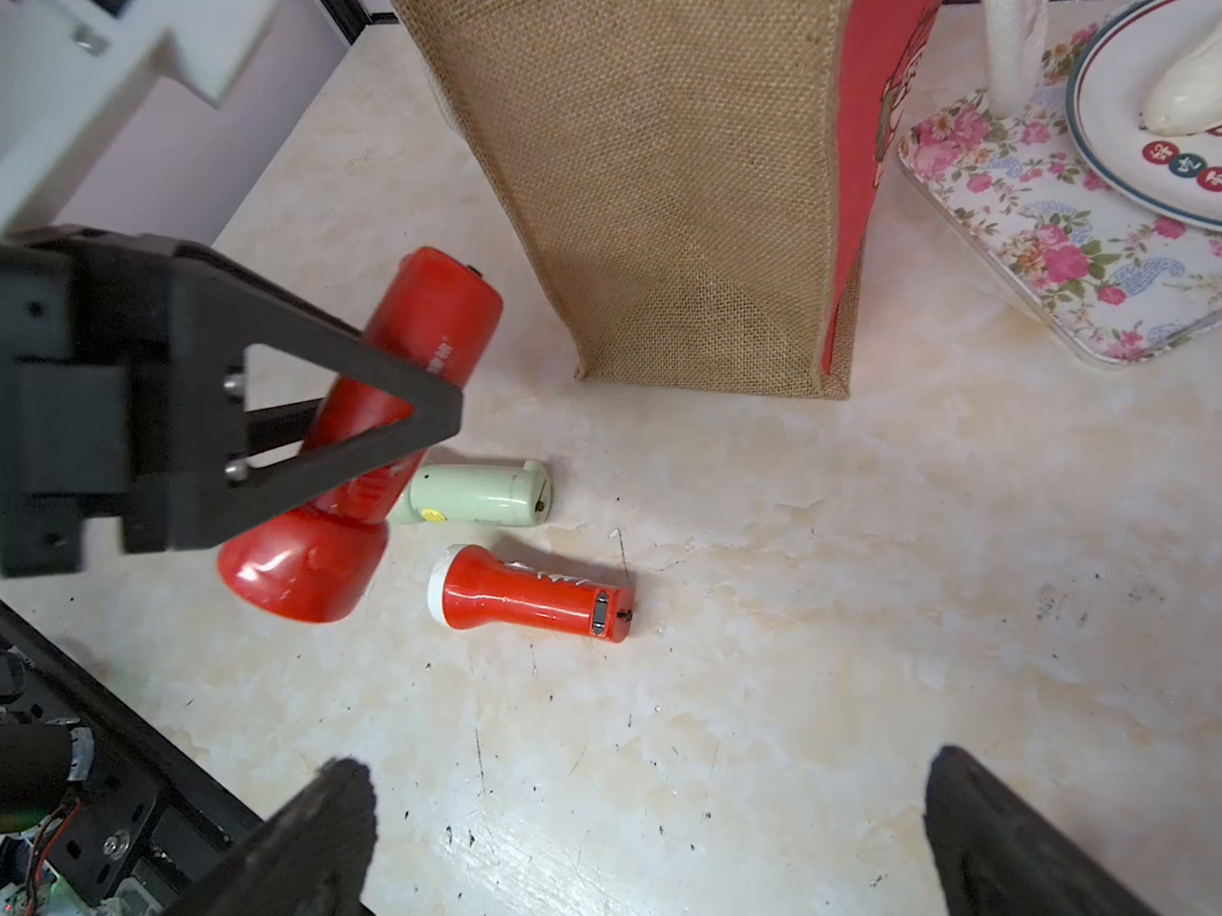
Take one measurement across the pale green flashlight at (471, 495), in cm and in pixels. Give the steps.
Real size ≈ 4.0 cm
Opposite edges: (471, 460), (471, 523)
Apparent size = 523 - 460 = 63 px
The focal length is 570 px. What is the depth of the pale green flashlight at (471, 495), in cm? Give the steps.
Distance = focal length * real size / apparent size = 570 * 4.0 / 63 = 36.2 cm
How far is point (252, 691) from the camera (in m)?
0.397
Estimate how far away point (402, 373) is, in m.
0.175
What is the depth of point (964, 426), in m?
0.334
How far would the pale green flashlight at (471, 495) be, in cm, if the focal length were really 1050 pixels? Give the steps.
Distance = focal length * real size / apparent size = 1050 * 4.0 / 63 = 66.7 cm
